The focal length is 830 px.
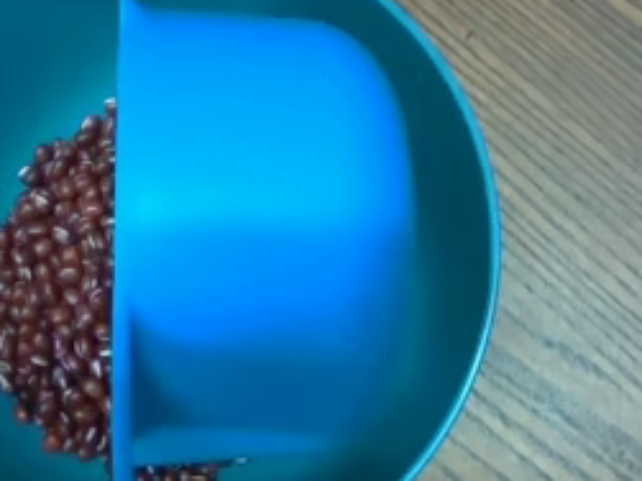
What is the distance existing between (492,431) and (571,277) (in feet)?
0.189

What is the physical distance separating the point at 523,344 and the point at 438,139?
0.108 m

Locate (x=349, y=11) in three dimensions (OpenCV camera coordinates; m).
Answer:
(0.006, -0.057, 0.217)

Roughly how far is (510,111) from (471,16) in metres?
0.038

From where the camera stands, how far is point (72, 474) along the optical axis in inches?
9.29

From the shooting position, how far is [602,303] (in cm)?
29.6

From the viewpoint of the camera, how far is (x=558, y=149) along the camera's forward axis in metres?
0.306

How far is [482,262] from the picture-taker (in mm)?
198

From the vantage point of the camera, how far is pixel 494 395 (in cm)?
29.1

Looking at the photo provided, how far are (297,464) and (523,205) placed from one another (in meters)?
0.127

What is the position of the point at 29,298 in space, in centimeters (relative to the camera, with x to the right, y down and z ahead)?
(-8.9, 1.7, 24.3)

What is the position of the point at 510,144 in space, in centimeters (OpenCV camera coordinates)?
(6.3, -3.2, 30.8)

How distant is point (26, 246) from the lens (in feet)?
0.817

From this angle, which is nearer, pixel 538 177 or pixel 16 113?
pixel 16 113

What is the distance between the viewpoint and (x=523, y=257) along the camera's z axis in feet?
0.983

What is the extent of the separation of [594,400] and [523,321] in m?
0.034

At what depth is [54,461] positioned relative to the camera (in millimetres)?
238

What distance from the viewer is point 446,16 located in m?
0.318

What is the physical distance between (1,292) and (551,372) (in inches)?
7.17
